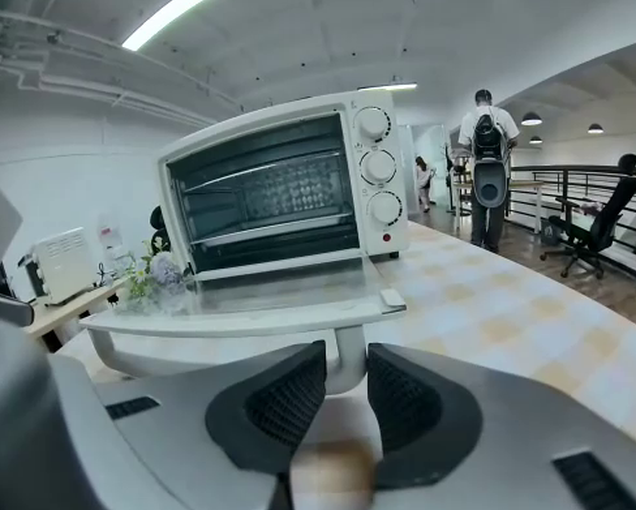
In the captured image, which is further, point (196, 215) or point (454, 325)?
point (196, 215)

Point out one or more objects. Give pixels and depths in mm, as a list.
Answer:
- door handle (348, 355): 102 mm

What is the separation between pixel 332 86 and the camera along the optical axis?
154.66 inches

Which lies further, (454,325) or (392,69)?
(392,69)

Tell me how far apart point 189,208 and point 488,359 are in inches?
18.67

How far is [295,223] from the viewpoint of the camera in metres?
0.32

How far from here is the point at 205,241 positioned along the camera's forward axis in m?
0.34

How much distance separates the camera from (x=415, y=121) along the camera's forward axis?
3.97 m

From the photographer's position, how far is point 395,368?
75 mm

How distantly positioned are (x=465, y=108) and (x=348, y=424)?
5575mm

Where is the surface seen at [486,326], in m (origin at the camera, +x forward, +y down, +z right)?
(0.149, 0.075, 0.165)

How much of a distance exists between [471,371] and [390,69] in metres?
5.75

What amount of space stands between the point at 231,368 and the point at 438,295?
0.780 feet

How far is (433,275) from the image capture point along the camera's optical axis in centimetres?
26.8

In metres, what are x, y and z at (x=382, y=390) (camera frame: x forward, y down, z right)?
(0.085, 0.068, 0.030)

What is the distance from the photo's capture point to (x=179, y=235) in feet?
1.05

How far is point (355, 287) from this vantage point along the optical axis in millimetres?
281

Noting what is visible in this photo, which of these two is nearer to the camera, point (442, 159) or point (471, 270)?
point (471, 270)
